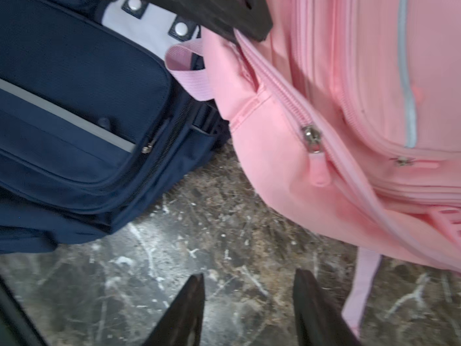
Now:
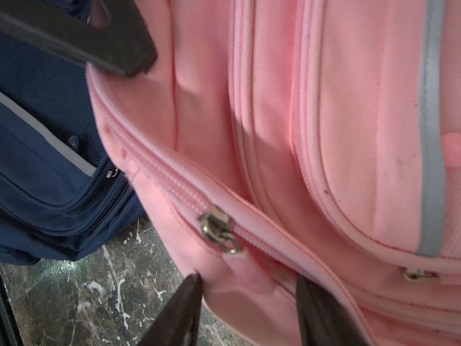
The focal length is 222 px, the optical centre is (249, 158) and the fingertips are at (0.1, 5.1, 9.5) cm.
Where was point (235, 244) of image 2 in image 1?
[319, 147]
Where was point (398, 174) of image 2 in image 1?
[393, 103]
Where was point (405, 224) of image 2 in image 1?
[399, 130]
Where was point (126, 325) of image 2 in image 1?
[161, 287]
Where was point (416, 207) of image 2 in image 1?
[403, 121]
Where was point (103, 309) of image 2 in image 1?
[135, 279]
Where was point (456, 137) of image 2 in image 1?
[416, 86]
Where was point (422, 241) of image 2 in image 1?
[407, 140]
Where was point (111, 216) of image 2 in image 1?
[147, 188]
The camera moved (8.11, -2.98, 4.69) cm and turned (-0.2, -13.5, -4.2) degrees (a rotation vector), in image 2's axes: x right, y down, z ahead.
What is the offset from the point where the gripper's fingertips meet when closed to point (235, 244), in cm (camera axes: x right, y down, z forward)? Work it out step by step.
Same point in image 1: (319, 147)
Lens distortion: small
Without the rotation = (319, 147) rotated by (0.2, 13.5, 4.2) degrees = (383, 153)
Parallax in x = 383 - 235 = 148 px
Pixels from centre = 383 - 249 = 134 px
Depth = (focal length * move right - pixels from centre * move ahead) / parallax = (222 * 8.11 - 134 * 4.69) / 148 = (1800.42 - 628.46) / 148 = 1171.96 / 148 = 7.9 cm
Right of the camera ~ -0.5 cm
Down from the camera ~ 2.9 cm
From the fingertips = (right, down, depth) - fingertips = (-0.5, 2.9, 7.9) - (0.1, 5.1, 9.5) = (-0.6, -2.2, -1.6) cm
Between the fingers? no
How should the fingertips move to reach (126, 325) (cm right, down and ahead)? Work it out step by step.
Same point in image 1: (161, 287)
Lens distortion: small
Without the rotation = (161, 287) rotated by (0.2, 13.5, 4.2) degrees = (209, 273)
Parallax in x = 209 - 126 = 83 px
Pixels from centre = 209 - 249 = -40 px
Depth = (focal length * move right - pixels from centre * move ahead) / parallax = (222 * 8.11 - (-40) * 4.69) / 83 = (1800.42 - (-187.6)) / 83 = 1988.02 / 83 = 24.0 cm
Right of the camera ~ -13.4 cm
Down from the camera ~ 17.0 cm
From the fingertips = (right, down, depth) - fingertips = (-13.4, 17.0, 24.0) - (0.1, 5.1, 9.5) = (-13.5, 11.9, 14.5) cm
Between the fingers? no
